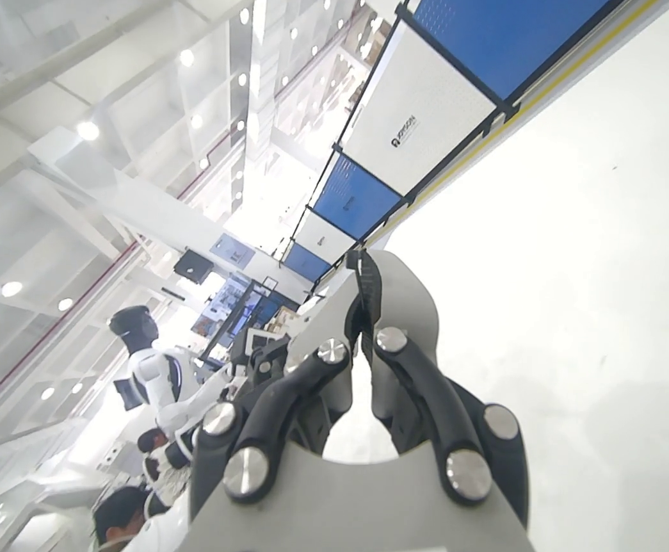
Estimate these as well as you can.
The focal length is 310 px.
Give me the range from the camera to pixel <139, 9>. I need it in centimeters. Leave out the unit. 471.4
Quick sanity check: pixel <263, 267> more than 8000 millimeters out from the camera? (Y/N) N
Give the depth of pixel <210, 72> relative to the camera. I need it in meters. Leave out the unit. 5.854
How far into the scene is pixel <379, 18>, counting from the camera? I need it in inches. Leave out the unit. 242.5
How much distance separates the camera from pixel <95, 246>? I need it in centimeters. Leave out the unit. 616.3
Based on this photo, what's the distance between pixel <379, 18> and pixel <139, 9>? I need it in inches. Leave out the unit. 176.7
